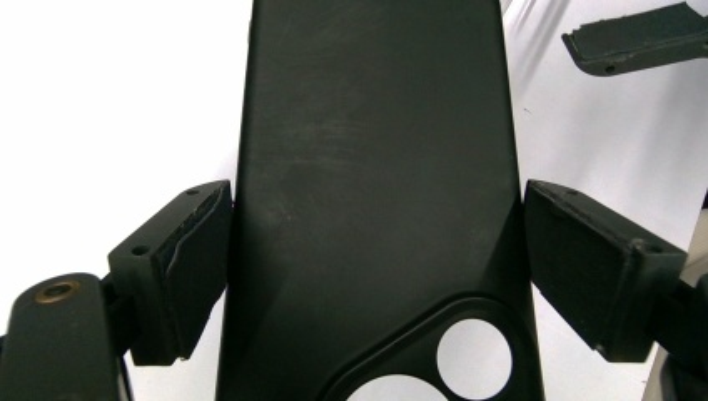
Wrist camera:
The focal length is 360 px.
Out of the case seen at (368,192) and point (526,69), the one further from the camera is point (526,69).
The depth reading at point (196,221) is 7.6 cm.
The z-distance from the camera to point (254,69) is 9.5 cm.
